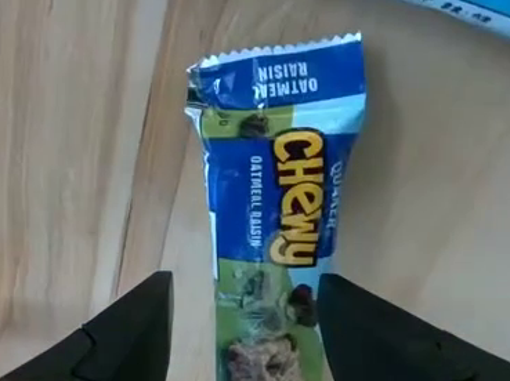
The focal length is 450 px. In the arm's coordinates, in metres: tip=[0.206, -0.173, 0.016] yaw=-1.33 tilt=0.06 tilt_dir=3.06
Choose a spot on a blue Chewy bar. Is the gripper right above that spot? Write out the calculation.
Blue Chewy bar: at (271, 249)
Going straight down, the gripper lands at: (251, 286)
Gap right in the picture ≈ 0.004 m
Gap up in the picture ≈ 0.011 m
Picture right, in the arm's axes = (cos(yaw), sin(yaw)) = (cos(-1.33), sin(-1.33)) = (0.238, -0.971)
Picture up, in the arm's axes = (-sin(yaw), cos(yaw)) = (0.971, 0.238)
Move = gap right · picture right + gap up · picture up = 0.004 · (0.238, -0.971) + 0.011 · (0.971, 0.238) = (0.012, -0.001) m
New position = tip + move = (0.206, -0.173) + (0.012, -0.001) = (0.218, -0.174) m
Length of the move = √(0.012² + (-0.001)²) = 0.012 m
Lined up (within 0.02 m)? 0.012 < 0.02, so yes
